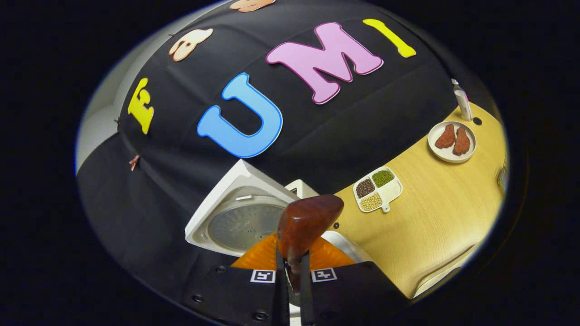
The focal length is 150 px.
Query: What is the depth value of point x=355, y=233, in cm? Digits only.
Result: 38.8
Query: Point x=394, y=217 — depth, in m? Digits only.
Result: 0.311
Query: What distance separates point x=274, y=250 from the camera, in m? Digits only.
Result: 0.096
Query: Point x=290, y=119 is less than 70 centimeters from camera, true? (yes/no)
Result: yes
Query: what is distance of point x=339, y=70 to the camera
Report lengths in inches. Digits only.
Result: 14.9
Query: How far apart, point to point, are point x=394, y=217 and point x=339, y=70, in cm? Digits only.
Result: 56.3
